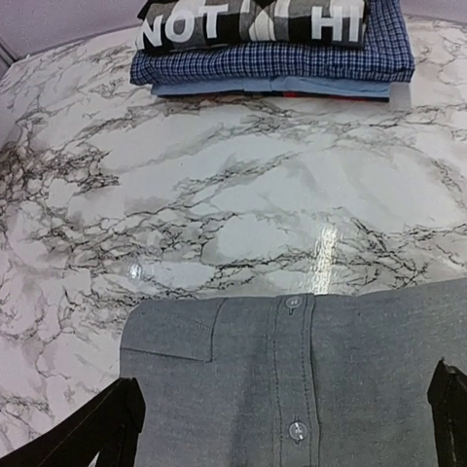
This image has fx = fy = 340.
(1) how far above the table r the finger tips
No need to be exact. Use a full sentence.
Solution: The tool tip's height over the table is 167 millimeters.
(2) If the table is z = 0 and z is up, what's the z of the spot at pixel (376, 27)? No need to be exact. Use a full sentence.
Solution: Relative to the table, the height of the spot at pixel (376, 27) is 67 millimeters.
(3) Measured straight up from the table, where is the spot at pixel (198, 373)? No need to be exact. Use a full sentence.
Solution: Measured up from the table, the spot at pixel (198, 373) is at 47 millimeters.
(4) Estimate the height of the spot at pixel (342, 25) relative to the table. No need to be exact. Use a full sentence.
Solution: The spot at pixel (342, 25) is 97 millimeters above the table.
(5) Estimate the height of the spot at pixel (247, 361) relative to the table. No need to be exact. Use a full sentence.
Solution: Measured up from the table, the spot at pixel (247, 361) is at 51 millimeters.
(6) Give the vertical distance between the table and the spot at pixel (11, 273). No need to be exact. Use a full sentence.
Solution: Relative to the table, the height of the spot at pixel (11, 273) is 0 millimeters.
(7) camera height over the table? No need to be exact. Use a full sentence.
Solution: The lens's height over the table is 272 millimeters.
